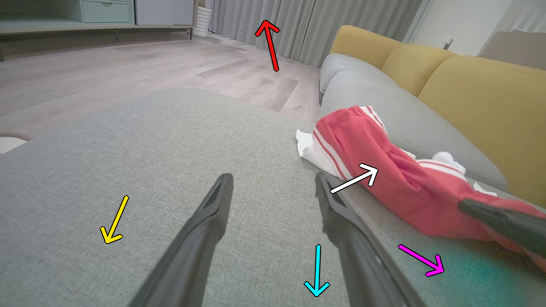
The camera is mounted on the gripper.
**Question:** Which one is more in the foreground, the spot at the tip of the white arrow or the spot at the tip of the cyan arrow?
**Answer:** The spot at the tip of the cyan arrow.

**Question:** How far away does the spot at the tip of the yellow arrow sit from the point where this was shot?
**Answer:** Approx. 6.1 inches.

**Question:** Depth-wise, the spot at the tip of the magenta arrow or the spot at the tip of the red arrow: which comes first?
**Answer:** The spot at the tip of the magenta arrow.

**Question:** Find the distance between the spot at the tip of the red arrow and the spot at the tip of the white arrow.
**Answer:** Approx. 147.6 inches.

